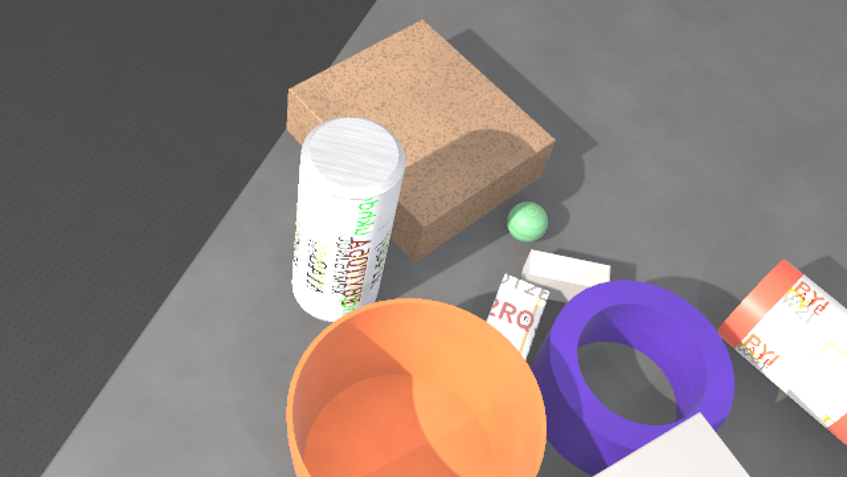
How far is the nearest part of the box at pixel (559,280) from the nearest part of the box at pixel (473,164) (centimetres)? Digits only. 5
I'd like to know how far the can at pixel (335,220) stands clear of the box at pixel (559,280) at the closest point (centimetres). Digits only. 9
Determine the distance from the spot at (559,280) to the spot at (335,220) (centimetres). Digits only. 17
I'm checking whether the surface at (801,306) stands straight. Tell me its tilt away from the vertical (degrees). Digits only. 78
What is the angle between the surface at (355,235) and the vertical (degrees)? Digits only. 0
